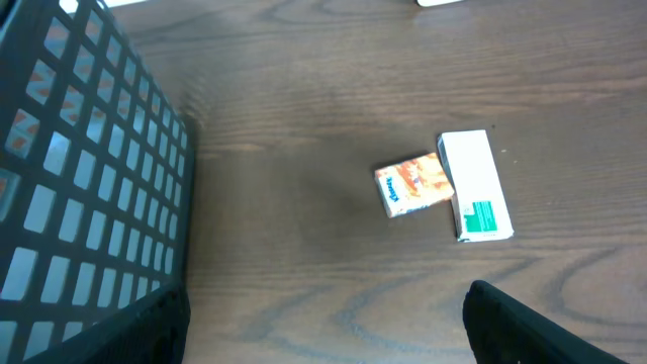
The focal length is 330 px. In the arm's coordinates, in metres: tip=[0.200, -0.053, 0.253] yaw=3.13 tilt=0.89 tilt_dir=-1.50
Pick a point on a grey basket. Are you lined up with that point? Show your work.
Grey basket: pixel (97, 152)
Spot straight below the gripper: (350, 323)
Gap right in the image ~ -0.176 m
Gap up in the image ~ 0.109 m
Image right, in the arm's axes = (cos(yaw), sin(yaw)) = (cos(3.13), sin(3.13)) = (-1.000, 0.012)
Image up, in the arm's axes = (-sin(yaw), cos(yaw)) = (-0.012, -1.000)
Move = gap right * image right + gap up * image up = -0.176 * (-1.000, 0.012) + 0.109 * (-0.012, -1.000) = (0.175, -0.111) m
Target = tip + move = (0.200, -0.053) + (0.175, -0.111) = (0.375, -0.164) m
Distance to move = sqrt(0.175**2 + (-0.111)**2) = 0.207 m
Lined up (within 0.02 m)? 0.207 >= 0.02, so no
